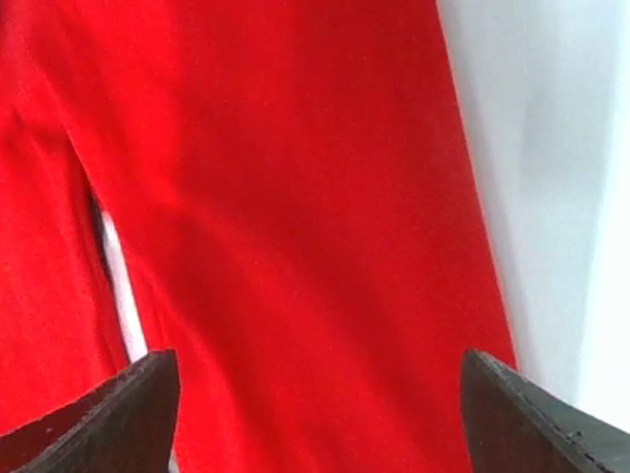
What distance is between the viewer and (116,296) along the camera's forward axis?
23.5 cm

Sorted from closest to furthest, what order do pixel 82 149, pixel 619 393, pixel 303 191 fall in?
pixel 619 393 → pixel 303 191 → pixel 82 149

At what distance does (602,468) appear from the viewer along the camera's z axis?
0.256 feet

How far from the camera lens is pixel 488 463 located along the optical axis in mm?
120

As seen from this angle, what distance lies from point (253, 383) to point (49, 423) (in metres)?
0.114

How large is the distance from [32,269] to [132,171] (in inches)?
2.36

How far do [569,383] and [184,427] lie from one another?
126 mm

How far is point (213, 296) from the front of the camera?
0.214 m

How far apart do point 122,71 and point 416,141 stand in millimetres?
103

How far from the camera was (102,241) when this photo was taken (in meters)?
0.236

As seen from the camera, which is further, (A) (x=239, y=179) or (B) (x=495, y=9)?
(A) (x=239, y=179)

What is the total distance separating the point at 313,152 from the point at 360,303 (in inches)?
1.85

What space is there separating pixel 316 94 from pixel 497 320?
0.084m

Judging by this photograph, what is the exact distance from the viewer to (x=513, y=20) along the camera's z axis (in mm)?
178

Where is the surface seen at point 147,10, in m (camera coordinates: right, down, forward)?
(-0.054, -0.072, 0.217)

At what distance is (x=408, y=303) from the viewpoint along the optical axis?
0.188 meters

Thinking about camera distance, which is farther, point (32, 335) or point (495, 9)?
point (32, 335)

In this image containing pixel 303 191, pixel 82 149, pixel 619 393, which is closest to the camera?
pixel 619 393

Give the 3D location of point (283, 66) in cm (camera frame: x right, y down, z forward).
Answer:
(-0.9, -5.0, 20.0)

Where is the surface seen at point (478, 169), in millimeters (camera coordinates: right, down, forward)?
(46, -18, 183)

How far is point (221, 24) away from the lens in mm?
206

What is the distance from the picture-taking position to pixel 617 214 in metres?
0.170

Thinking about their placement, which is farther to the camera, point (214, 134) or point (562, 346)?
point (214, 134)
